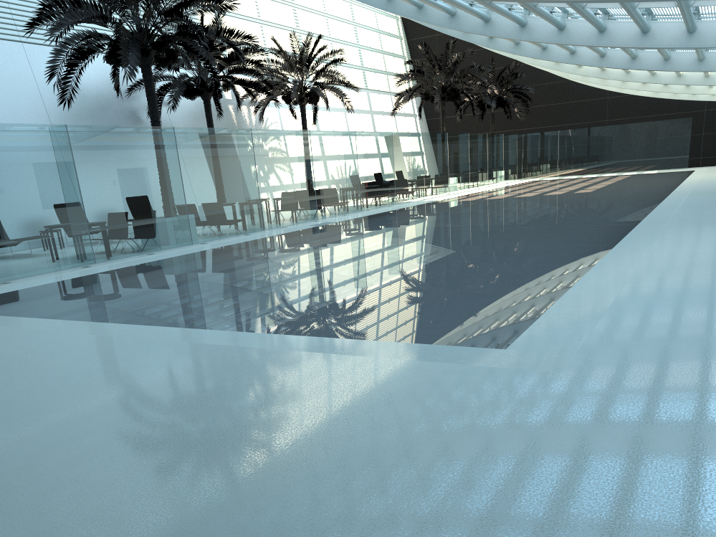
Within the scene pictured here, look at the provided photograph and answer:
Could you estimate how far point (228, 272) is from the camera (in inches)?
413

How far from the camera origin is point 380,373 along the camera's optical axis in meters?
4.42

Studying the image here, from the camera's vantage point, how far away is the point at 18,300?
942 cm

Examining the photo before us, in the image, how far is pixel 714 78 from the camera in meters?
25.5

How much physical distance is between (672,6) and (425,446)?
12463 millimetres

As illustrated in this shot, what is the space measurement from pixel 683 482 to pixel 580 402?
39.9 inches

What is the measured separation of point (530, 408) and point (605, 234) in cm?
868

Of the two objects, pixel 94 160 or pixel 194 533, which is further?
pixel 94 160

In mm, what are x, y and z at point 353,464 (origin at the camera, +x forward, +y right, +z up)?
(3012, -21, -969)

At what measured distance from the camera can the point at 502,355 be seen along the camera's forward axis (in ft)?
15.5

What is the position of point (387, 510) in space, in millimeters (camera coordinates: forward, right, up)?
(2542, 127, -1027)

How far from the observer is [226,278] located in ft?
32.4

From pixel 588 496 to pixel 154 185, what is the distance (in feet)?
44.2

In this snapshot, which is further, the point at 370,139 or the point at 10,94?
the point at 370,139

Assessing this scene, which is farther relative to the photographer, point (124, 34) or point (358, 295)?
point (124, 34)

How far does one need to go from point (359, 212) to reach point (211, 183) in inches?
283

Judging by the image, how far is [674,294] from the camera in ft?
20.3

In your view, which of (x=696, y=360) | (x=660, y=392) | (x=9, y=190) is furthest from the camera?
(x=9, y=190)

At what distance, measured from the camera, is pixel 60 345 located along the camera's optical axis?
19.9 feet

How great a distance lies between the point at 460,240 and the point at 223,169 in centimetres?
708

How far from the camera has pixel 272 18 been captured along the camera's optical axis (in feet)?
103

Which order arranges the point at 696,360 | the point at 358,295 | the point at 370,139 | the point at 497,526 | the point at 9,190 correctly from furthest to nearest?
1. the point at 370,139
2. the point at 9,190
3. the point at 358,295
4. the point at 696,360
5. the point at 497,526

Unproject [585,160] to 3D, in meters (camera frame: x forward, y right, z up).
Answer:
(38.98, 13.50, 6.24)
